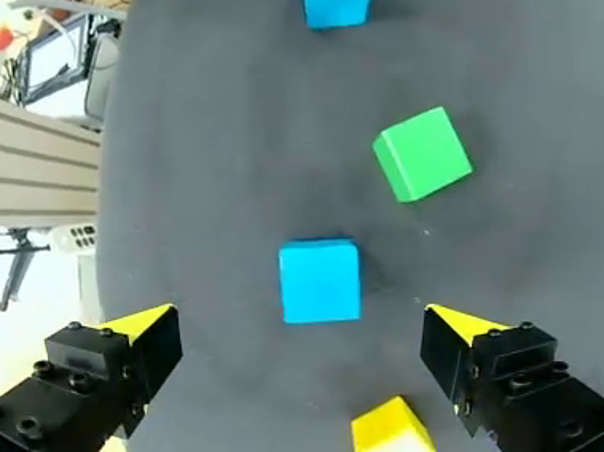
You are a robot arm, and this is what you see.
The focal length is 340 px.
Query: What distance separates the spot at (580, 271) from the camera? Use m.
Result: 0.145
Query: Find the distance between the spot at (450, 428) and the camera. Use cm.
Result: 15.5
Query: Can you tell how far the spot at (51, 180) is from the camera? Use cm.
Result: 39.5
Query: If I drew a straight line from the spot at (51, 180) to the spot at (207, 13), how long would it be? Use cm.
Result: 40.3
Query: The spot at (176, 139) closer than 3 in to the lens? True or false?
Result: false
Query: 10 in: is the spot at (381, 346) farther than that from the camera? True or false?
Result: false
